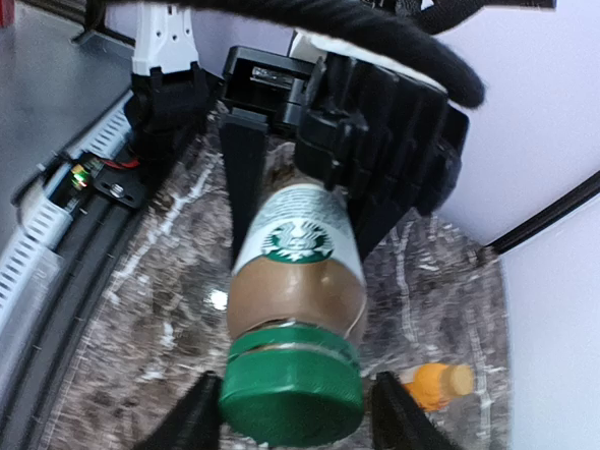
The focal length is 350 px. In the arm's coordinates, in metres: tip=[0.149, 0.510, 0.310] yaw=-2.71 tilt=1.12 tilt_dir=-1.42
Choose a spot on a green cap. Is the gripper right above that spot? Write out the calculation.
Green cap: pixel (292, 393)
Where the gripper would land: (298, 388)
Offset right in the image ≈ -0.012 m
Offset up in the image ≈ -0.003 m
Image right, in the arm's axes = (cos(yaw), sin(yaw)) = (cos(-2.71), sin(-2.71)) = (-0.908, -0.418)
Image up, in the arm's axes = (-sin(yaw), cos(yaw)) = (0.418, -0.908)
Move = offset right · image right + offset up · image up = -0.012 · (-0.908, -0.418) + (-0.003) · (0.418, -0.908) = (0.010, 0.008) m
Target = tip + move = (0.149, 0.510) + (0.010, 0.008) = (0.159, 0.518) m
Distance to move = √(0.010² + 0.008²) = 0.013 m
Lined up (within 0.02 m)? 0.013 < 0.02, so yes
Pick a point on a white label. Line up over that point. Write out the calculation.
White label: pixel (301, 226)
Where the gripper would land: (298, 388)
Offset right in the image ≈ -0.003 m
Offset up in the image ≈ 0.051 m
Image right, in the arm's axes = (cos(yaw), sin(yaw)) = (cos(-2.71), sin(-2.71)) = (-0.908, -0.418)
Image up, in the arm's axes = (-sin(yaw), cos(yaw)) = (0.418, -0.908)
Move = offset right · image right + offset up · image up = -0.003 · (-0.908, -0.418) + 0.051 · (0.418, -0.908) = (0.024, -0.045) m
Target = tip + move = (0.149, 0.510) + (0.024, -0.045) = (0.173, 0.465) m
Distance to move = √(0.024² + (-0.045)²) = 0.051 m
Lined up before the move (within 0.02 m)? 0.051 ≥ 0.02, so no
